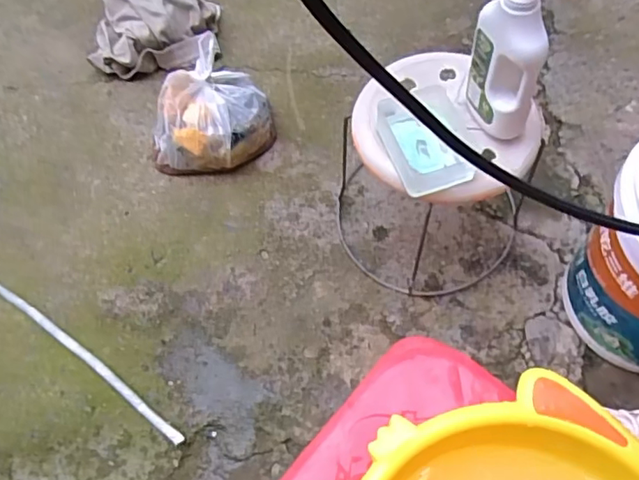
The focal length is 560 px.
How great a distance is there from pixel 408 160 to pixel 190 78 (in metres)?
0.628

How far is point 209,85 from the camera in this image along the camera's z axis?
1.173 metres

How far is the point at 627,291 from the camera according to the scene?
2.558 ft

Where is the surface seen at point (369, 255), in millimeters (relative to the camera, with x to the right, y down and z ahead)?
(97, 29, 1086)

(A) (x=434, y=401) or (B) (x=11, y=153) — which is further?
(B) (x=11, y=153)

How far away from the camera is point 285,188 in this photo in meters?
1.175

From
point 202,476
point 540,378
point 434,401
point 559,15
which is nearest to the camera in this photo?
point 540,378

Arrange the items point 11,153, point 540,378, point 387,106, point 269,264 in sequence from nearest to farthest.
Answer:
point 540,378, point 387,106, point 269,264, point 11,153

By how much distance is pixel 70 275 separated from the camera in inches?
42.54

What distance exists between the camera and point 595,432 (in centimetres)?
38.9

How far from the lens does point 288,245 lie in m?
1.110

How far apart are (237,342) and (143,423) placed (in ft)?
0.680

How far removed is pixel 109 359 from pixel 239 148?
47.5 cm

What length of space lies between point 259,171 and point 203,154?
0.402ft

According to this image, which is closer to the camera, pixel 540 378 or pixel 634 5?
pixel 540 378

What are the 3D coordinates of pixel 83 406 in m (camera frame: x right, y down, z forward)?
(-0.410, 0.289, 0.967)

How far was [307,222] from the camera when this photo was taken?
3.709 ft

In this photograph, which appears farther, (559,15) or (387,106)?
(559,15)

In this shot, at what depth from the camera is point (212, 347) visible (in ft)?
3.315

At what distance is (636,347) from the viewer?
872mm

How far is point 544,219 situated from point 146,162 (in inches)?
32.95

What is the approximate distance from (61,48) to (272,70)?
1.679ft

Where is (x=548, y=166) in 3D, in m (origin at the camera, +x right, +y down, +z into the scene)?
(0.476, -0.153, 1.156)
